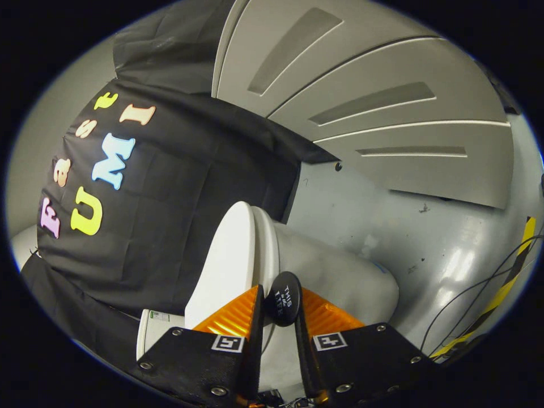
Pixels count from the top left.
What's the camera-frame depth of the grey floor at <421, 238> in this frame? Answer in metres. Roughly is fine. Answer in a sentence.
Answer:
Along the camera's viewing axis, the grey floor at <421, 238> is 0.39 metres out.
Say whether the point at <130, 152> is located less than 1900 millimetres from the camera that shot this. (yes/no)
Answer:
Yes
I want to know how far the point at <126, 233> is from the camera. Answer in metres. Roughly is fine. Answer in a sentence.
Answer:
The distance between the lens and the point at <126, 233> is 0.88 metres.
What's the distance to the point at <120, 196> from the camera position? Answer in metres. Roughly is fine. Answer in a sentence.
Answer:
The range from the camera to the point at <120, 196> is 0.89 metres.
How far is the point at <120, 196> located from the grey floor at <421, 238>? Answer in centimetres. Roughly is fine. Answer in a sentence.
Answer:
The grey floor at <421, 238> lies at a distance from the point at <120, 196> of about 148 centimetres.
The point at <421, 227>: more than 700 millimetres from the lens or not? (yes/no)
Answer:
No
